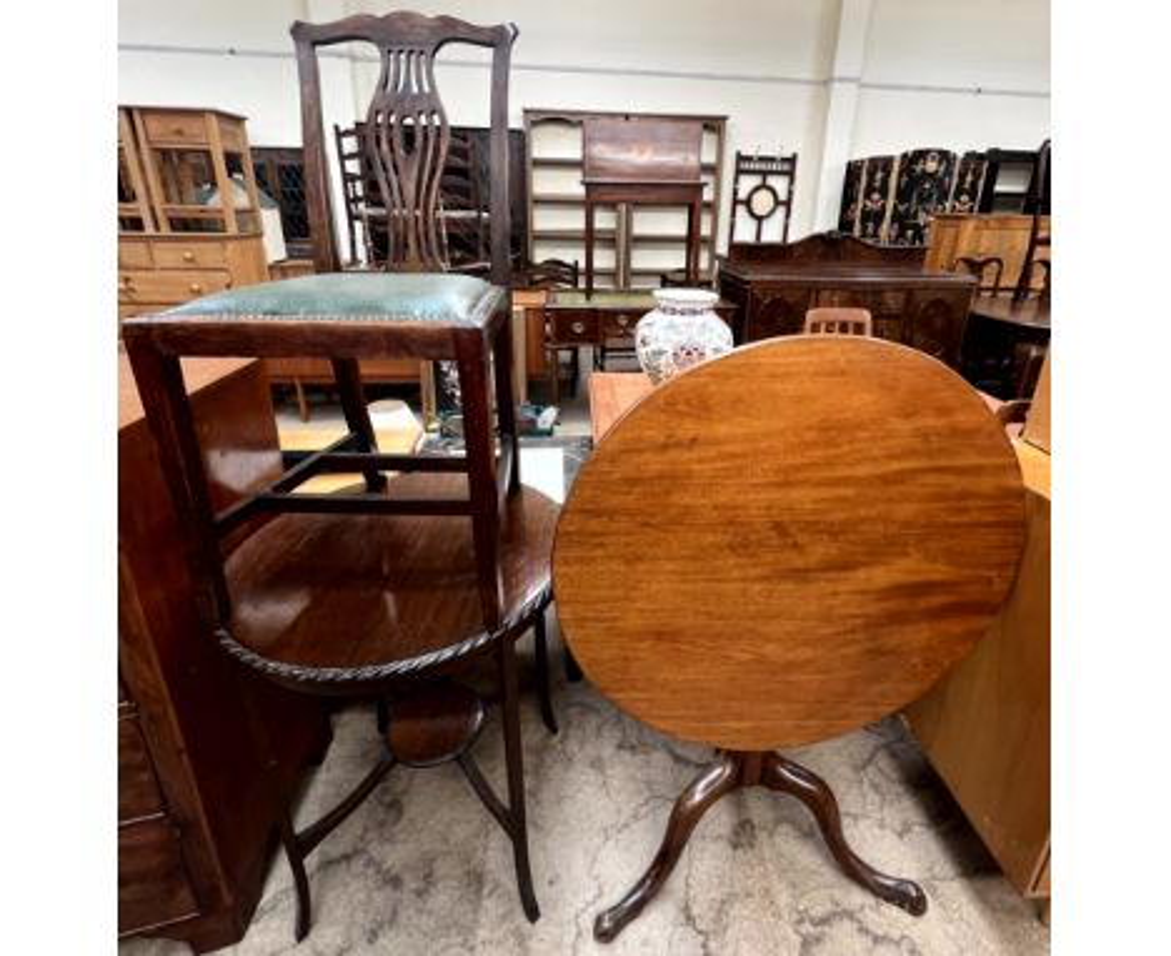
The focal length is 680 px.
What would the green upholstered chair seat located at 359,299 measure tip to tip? Roughly 497 millimeters.
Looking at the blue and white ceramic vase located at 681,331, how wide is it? Roughly 247 millimeters.
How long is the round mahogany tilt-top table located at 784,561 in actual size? Roughly 993 millimeters.
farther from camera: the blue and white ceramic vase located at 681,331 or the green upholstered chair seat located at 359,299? The blue and white ceramic vase.
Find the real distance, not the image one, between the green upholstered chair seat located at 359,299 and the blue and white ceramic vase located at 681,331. Roughly 866 millimeters.
